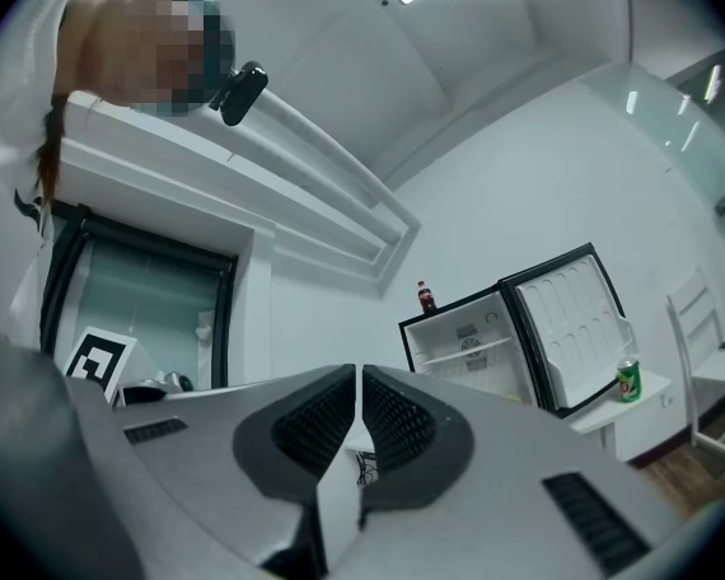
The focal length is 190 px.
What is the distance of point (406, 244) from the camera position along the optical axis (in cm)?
144.2

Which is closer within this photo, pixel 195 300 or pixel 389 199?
pixel 195 300

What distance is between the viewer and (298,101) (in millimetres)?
1082

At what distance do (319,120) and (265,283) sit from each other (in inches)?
59.04

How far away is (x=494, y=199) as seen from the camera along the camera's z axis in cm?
101.6

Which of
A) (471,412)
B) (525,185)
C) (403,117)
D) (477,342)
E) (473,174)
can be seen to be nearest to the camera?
(471,412)

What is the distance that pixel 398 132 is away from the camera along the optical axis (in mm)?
1513

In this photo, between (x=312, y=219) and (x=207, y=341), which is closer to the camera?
(x=207, y=341)

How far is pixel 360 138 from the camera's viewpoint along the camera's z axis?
1512 millimetres

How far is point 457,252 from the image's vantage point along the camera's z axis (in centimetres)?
114.9

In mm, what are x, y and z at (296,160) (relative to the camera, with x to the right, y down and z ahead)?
(-313, -606, 764)

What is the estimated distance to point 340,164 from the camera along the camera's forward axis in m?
0.83

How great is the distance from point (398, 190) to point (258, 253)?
136.8 centimetres

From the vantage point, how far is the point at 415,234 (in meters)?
1.40

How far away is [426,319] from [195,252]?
1.16m

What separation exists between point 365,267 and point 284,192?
2.759 feet

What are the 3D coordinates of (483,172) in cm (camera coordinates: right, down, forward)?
(87.0, -82.2, 107.9)

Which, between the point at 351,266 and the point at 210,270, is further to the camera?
the point at 351,266

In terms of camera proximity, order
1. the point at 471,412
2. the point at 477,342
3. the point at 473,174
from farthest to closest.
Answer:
the point at 473,174 → the point at 477,342 → the point at 471,412

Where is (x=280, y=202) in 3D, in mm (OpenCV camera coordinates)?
(-478, -499, 991)

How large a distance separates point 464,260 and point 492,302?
59.3cm

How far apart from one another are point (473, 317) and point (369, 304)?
2.595 ft

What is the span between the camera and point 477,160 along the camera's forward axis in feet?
3.67
